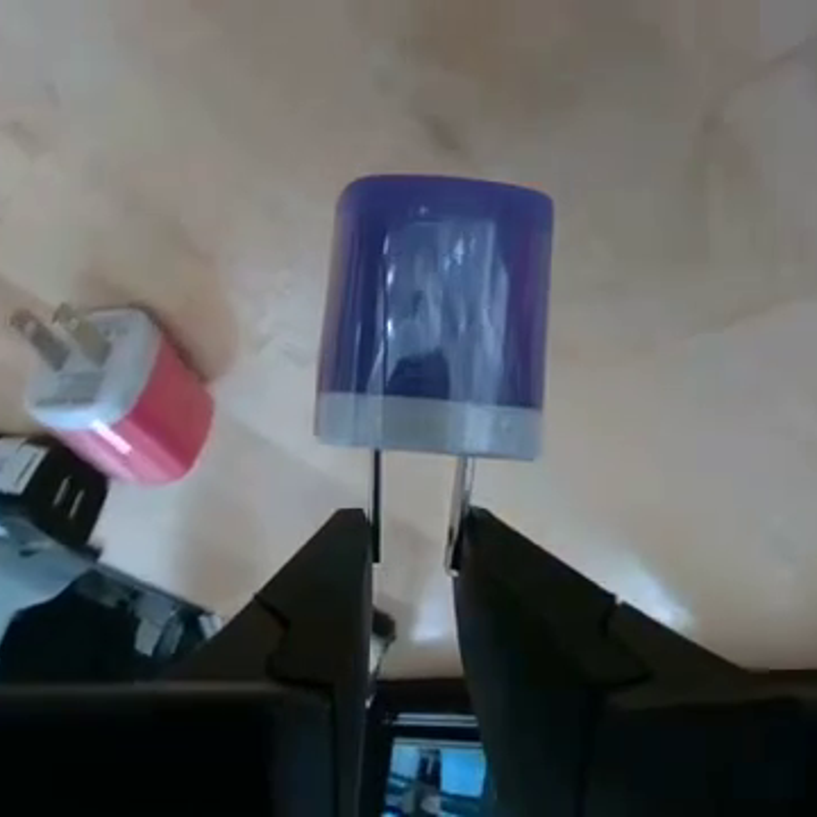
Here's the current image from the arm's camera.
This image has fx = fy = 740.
the pink charger at (119, 400) grip opening:
49 mm
farther from camera (the black adapter at (28, 489) vs the small purple plug-in charger at (436, 309)):
the black adapter
